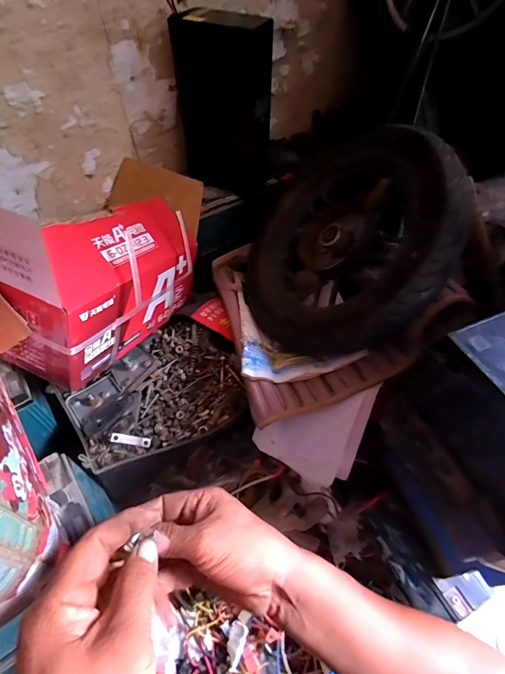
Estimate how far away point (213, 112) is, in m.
0.604
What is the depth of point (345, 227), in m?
0.514
